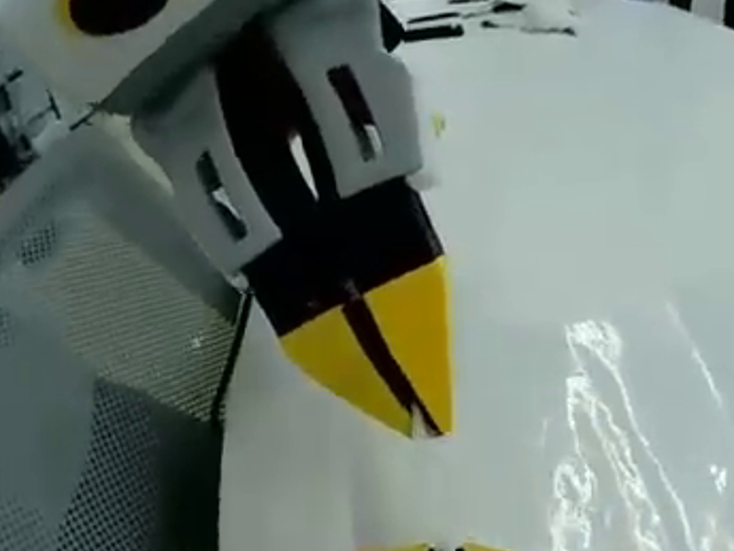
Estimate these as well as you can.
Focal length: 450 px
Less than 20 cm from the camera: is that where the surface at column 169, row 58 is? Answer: Yes.
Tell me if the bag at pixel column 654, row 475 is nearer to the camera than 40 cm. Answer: Yes.
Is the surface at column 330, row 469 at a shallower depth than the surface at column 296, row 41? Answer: No.
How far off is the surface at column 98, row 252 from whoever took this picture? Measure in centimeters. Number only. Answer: 24.8
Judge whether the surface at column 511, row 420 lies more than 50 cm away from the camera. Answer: No.
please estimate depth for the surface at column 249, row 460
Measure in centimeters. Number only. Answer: 20.3
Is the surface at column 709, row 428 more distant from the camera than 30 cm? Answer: No.
